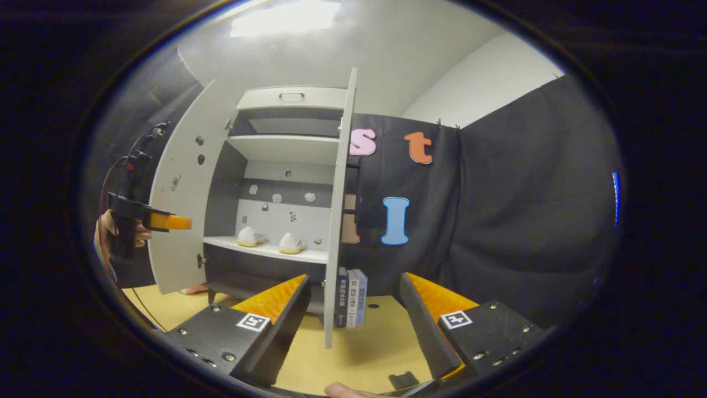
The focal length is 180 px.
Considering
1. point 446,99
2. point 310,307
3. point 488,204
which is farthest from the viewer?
point 446,99

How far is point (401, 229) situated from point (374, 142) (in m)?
0.637

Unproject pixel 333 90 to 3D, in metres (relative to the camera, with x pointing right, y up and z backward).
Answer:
(-0.090, 0.555, -0.618)

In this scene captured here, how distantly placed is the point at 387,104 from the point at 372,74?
612 mm

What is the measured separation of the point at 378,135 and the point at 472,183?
2.360 ft

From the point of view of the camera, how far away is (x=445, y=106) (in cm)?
132.5

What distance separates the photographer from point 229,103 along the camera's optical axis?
1.475 feet

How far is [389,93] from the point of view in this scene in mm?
1809

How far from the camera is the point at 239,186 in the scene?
754 mm

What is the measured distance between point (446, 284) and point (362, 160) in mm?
1078

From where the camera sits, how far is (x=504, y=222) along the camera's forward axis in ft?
2.223

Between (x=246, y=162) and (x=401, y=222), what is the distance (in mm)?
955

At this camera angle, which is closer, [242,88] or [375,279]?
[242,88]

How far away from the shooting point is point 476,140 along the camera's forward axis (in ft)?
3.079

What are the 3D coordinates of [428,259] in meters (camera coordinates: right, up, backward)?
(0.479, -0.409, -1.004)

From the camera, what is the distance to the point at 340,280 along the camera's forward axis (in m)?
0.557

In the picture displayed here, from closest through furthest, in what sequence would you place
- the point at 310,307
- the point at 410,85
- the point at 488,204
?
the point at 310,307, the point at 488,204, the point at 410,85

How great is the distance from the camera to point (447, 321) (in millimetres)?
60

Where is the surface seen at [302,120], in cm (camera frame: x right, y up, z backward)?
(-23.5, 42.7, -69.8)

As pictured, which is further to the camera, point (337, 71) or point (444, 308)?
point (337, 71)

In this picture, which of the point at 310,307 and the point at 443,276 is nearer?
the point at 310,307

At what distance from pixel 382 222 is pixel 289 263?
57.5 centimetres

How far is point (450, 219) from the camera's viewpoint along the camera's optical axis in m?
1.035
